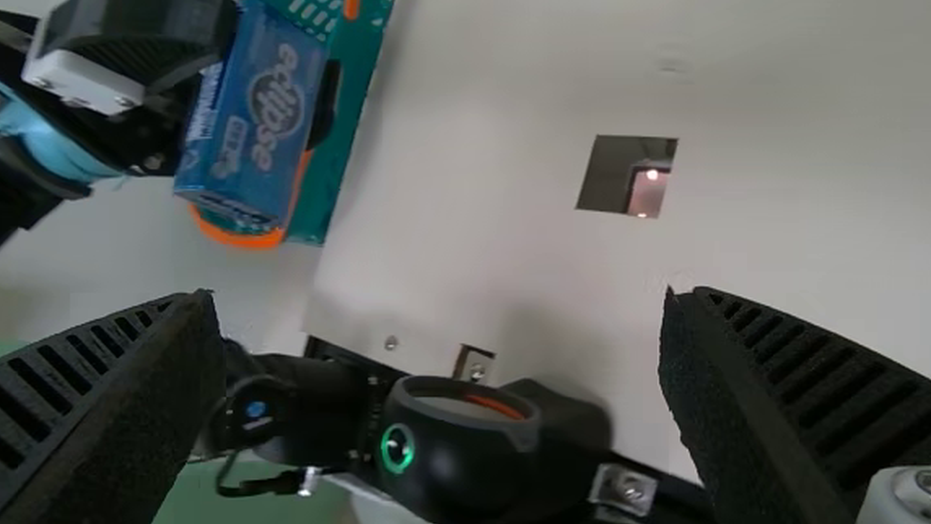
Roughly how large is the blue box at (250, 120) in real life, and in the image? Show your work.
Actual size ~ 7.8 cm
Edge pixels: (227, 215), (276, 14)
Apparent size = sqrt((276 - 227)**2 + (215 - 14)**2) = 207 px
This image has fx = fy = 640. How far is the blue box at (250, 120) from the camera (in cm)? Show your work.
Distance from the camera = focal length * actual size / apparent size = 640 * 7.8 / 207 = 24.1 cm
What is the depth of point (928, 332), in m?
0.333
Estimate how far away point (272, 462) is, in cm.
56.4
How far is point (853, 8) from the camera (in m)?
0.396
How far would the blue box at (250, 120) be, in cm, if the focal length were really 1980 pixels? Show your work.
Distance from the camera = focal length * actual size / apparent size = 1980 * 7.8 / 207 = 74.6 cm
